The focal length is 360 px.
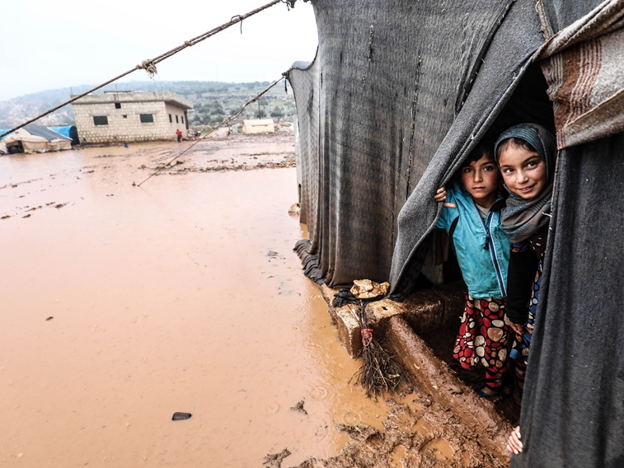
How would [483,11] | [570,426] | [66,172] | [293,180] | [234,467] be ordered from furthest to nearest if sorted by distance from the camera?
1. [66,172]
2. [293,180]
3. [234,467]
4. [483,11]
5. [570,426]

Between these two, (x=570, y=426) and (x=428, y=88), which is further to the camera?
(x=428, y=88)

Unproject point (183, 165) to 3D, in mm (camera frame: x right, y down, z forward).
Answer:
(-5782, -3118, 16308)

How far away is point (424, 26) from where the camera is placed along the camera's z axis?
2.42 meters

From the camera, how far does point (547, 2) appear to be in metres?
1.52

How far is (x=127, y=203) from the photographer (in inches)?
388

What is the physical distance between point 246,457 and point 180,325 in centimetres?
197

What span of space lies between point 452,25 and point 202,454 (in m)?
3.20

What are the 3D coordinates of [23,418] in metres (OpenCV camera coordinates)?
(-2.29, 1.47, 2.94)

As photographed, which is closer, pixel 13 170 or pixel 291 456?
pixel 291 456

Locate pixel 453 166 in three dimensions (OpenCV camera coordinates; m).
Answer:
(0.83, -0.40, 2.05)

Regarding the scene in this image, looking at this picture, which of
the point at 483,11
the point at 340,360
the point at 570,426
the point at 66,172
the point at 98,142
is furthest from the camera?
the point at 98,142

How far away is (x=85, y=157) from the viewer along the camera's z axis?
21.7 metres

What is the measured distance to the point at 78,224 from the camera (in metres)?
8.29

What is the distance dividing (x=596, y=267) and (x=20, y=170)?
23.4 meters

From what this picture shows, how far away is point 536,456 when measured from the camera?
4.83 feet

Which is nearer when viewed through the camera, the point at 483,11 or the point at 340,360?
the point at 483,11

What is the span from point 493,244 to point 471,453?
1.23 meters

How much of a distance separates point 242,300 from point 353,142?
235 centimetres

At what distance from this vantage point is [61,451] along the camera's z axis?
8.45 ft

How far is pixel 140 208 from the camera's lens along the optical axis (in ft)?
30.2

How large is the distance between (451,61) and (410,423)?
7.74ft

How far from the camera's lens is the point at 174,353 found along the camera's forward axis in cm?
348
